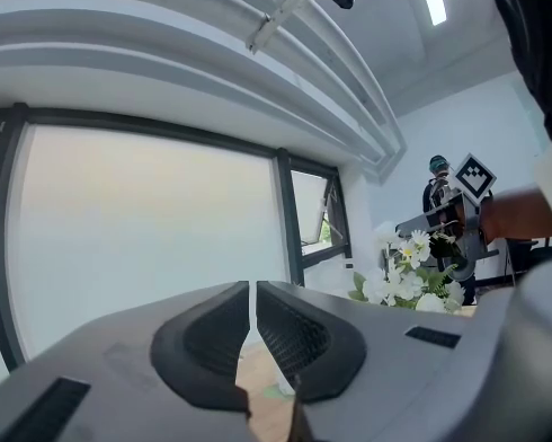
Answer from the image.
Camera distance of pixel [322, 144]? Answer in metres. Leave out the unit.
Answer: 1.237
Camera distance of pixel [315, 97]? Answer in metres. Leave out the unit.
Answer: 0.996
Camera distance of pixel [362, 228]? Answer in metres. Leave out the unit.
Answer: 1.665
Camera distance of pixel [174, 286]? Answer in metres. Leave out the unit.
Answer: 0.704
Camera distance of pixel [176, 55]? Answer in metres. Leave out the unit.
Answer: 0.453
